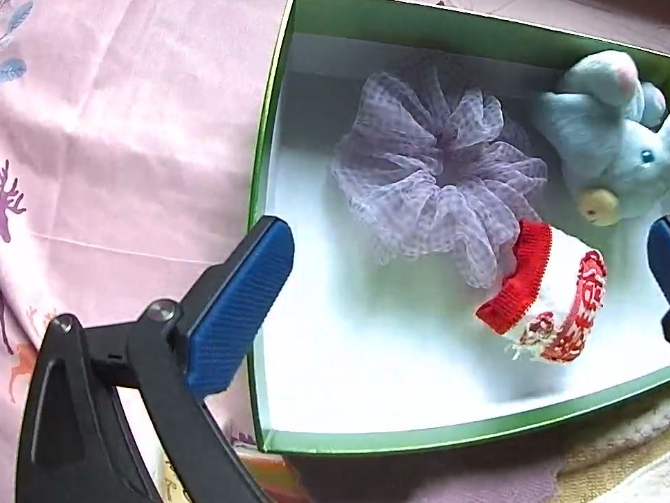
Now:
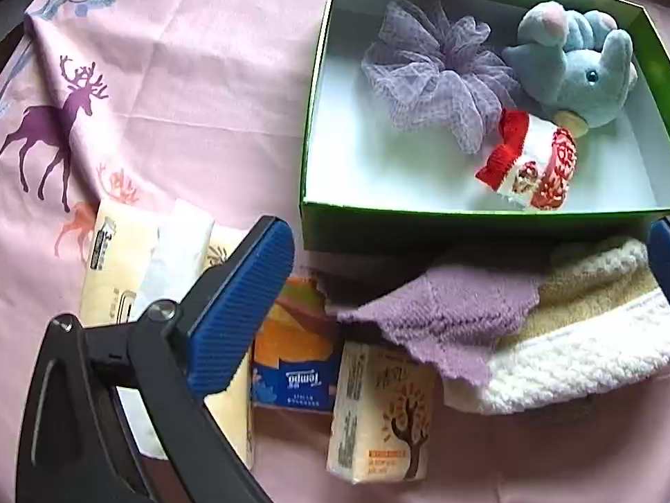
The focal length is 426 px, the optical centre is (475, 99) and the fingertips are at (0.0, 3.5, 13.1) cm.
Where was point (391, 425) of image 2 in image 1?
out of view
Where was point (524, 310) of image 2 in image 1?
out of view
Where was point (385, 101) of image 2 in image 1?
[364, 227]
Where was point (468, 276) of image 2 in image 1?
[476, 485]
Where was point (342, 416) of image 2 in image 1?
out of view
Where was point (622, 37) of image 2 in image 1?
out of view
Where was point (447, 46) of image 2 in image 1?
[445, 137]
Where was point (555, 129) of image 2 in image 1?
[583, 253]
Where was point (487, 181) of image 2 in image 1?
[493, 326]
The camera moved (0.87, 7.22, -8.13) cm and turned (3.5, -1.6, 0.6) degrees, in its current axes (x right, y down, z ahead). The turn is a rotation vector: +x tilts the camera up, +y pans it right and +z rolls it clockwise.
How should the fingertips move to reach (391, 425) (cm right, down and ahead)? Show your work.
In image 1: out of view, so can't triangulate
Depth ~ 15.3 cm
Right of the camera ~ -4.0 cm
Down from the camera ~ 15.3 cm
From the fingertips = (right, down, depth) - fingertips = (-4.0, 15.3, 15.3) - (0.0, 3.5, 13.1) = (-4.0, 11.8, 2.2) cm
Between the fingers? no
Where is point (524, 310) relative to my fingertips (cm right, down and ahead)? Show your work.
In image 1: out of view, so can't triangulate
Depth ~ 18.1 cm
Right of the camera ~ 2.3 cm
Down from the camera ~ 9.9 cm
From the fingertips = (right, down, depth) - fingertips = (2.3, 9.9, 18.1) - (0.0, 3.5, 13.1) = (2.3, 6.4, 5.0) cm
Between the fingers? no
